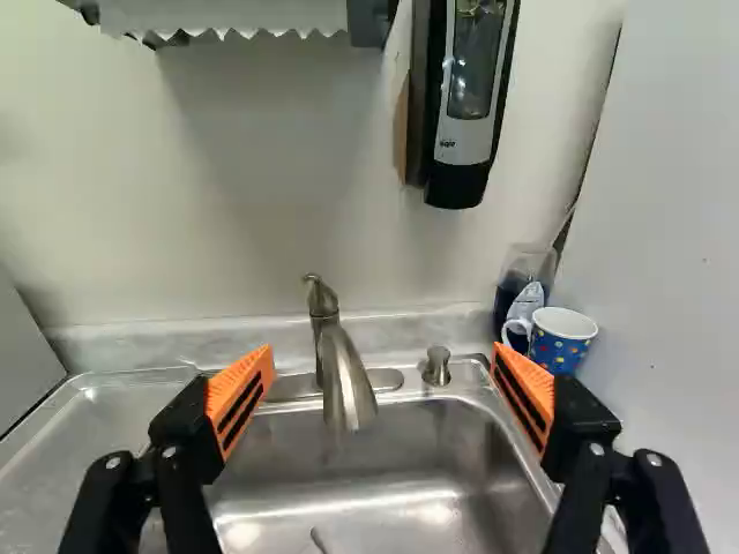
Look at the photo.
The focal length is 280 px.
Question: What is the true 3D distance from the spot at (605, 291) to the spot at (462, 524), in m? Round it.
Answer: 0.45m

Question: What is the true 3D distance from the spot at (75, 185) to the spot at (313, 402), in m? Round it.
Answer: 0.51m

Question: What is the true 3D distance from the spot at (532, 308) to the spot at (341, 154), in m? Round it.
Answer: 0.41m

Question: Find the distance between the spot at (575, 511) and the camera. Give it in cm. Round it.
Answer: 8cm

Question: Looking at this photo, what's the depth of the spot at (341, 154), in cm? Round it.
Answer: 43cm

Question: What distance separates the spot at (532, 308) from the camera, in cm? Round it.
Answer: 47cm

